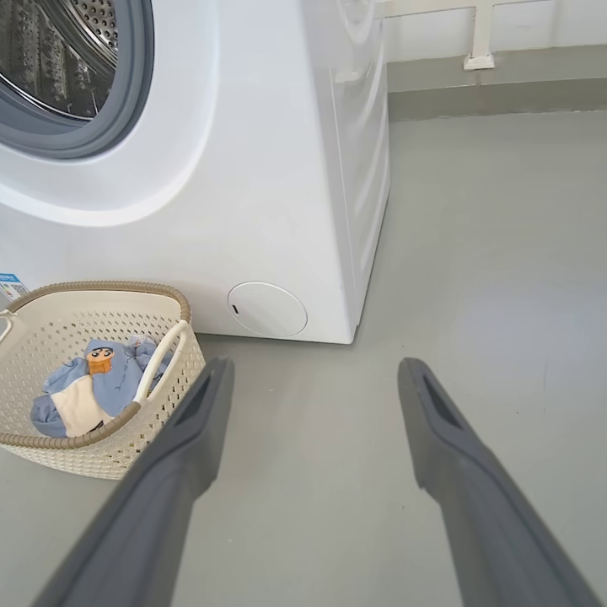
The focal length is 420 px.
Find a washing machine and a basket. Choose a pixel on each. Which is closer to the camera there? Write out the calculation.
Washing machine: at (136, 140), depth ≈ 41.0 cm
Basket: at (68, 313), depth ≈ 58.2 cm
Depths: 41.0 < 58.2
Answer: washing machine
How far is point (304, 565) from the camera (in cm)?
38.8
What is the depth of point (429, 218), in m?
0.727
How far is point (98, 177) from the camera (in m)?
0.456
